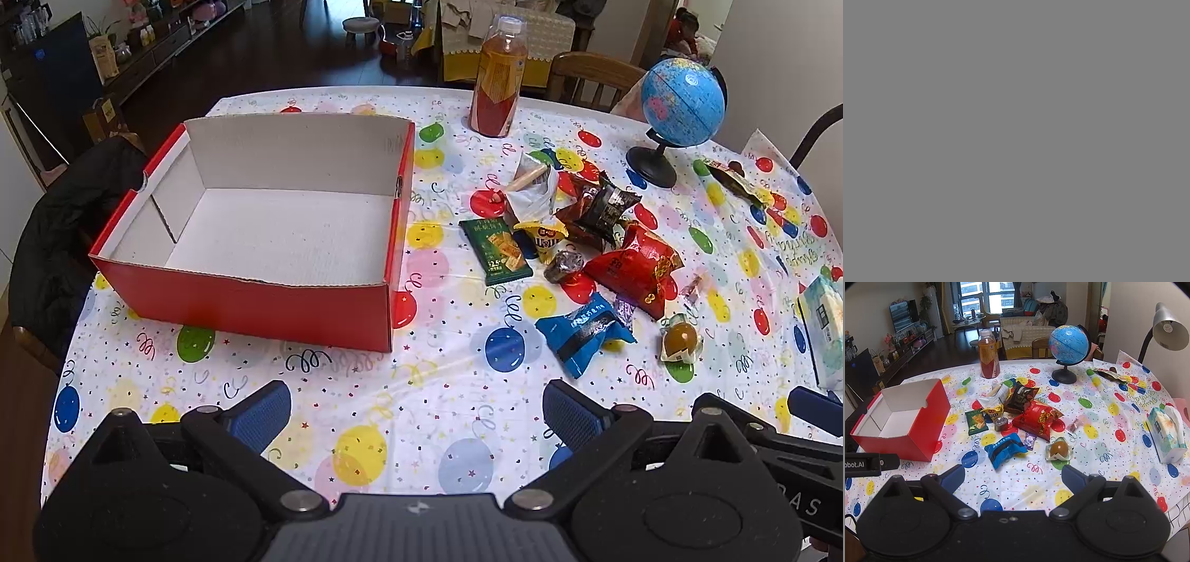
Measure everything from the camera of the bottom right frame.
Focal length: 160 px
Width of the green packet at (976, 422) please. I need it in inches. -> 1.8
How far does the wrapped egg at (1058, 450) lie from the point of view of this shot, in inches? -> 13.2
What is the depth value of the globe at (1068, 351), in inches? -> 17.2
